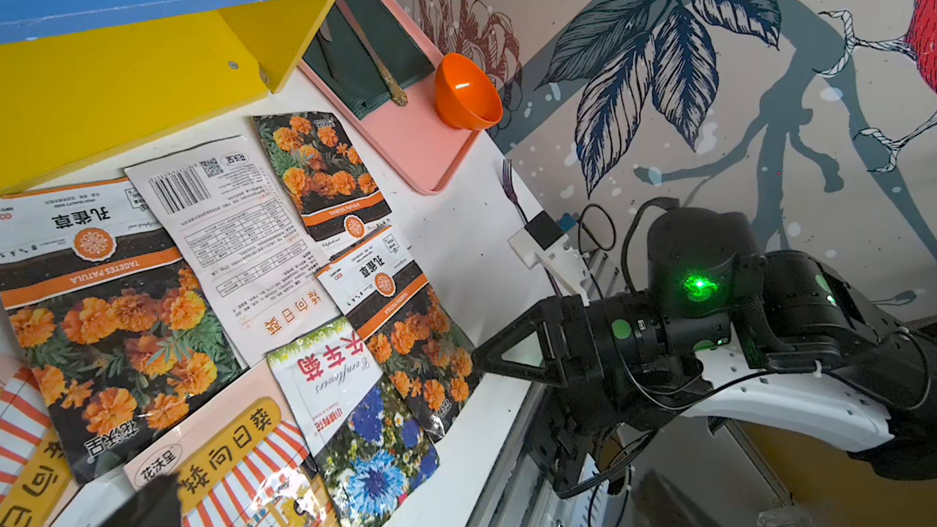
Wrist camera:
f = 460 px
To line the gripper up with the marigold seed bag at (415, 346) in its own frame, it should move 0.2 in right and 8.2 in down.
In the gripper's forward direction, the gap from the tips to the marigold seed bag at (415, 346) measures 11.3 in.
